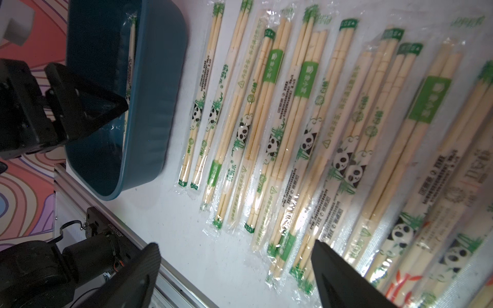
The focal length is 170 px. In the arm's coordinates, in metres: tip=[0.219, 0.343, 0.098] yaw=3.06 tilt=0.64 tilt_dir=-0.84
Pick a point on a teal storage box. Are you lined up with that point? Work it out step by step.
Teal storage box: pixel (112, 169)
Where the gripper would land, going straight down: (282, 207)
Gap right in the picture: about -0.261 m
Gap up in the picture: about 0.020 m
Picture right, in the arm's axes = (cos(yaw), sin(yaw)) = (cos(3.06), sin(3.06)) = (-0.997, 0.082)
Picture up, in the arm's axes = (-sin(yaw), cos(yaw)) = (-0.082, -0.997)
Move = gap right * picture right + gap up * picture up = -0.261 * (-0.997, 0.082) + 0.020 * (-0.082, -0.997) = (0.259, -0.041) m
New position = tip + move = (0.219, 0.343) + (0.259, -0.041) = (0.478, 0.302) m
Distance to move = sqrt(0.259^2 + (-0.041)^2) = 0.262 m
Lined up (within 0.02 m)? 0.262 >= 0.02, so no
